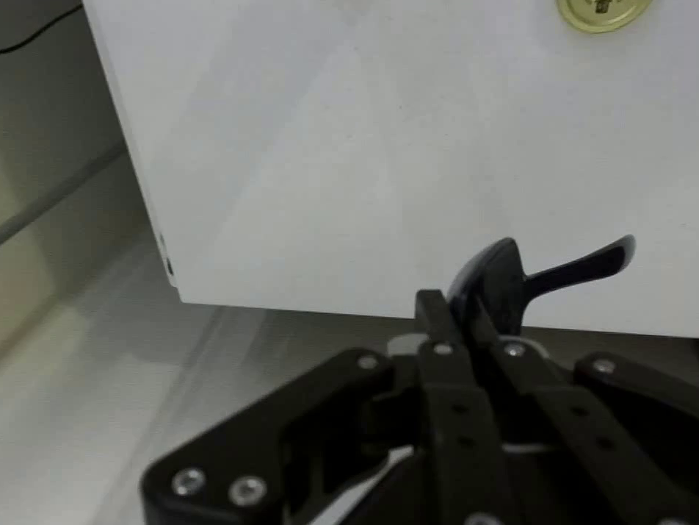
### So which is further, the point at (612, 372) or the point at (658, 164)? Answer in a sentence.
It's the point at (658, 164).

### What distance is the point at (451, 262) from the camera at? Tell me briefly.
Maybe 21.1 in.

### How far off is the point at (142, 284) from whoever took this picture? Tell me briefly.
41.1 in or so.

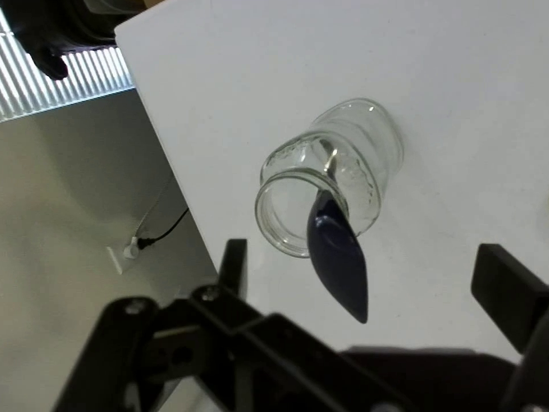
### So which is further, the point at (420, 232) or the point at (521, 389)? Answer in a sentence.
It's the point at (420, 232).

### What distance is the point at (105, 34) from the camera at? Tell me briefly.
Maybe 30.7 in.

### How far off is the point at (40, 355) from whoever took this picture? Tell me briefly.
30.6 in or so.

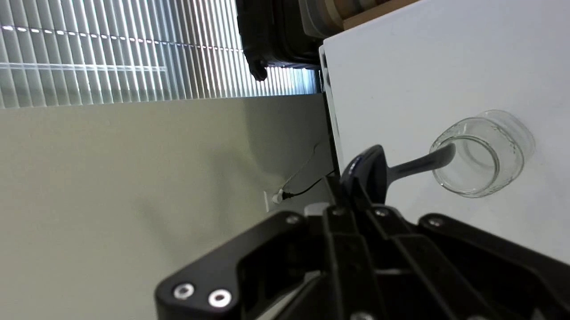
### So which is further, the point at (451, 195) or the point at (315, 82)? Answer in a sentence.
It's the point at (315, 82).

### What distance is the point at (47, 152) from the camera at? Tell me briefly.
Maybe 25.4 in.

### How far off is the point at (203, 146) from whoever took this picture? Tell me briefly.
35.3 in or so.

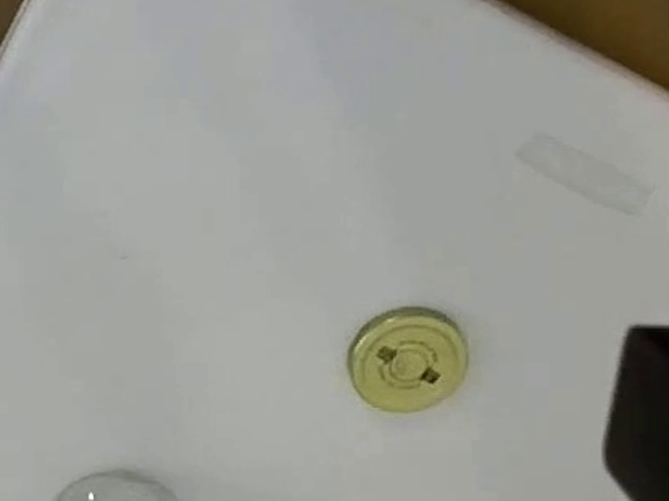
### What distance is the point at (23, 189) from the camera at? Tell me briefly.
Maybe 24.2 in.

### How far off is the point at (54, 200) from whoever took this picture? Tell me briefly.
24.4 in or so.

